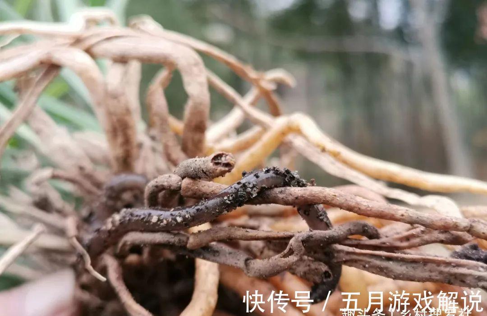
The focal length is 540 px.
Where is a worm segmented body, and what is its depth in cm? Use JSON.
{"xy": [211, 213], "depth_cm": 12.3}
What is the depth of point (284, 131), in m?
0.17
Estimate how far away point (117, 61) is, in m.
0.16
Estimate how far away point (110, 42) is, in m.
0.16
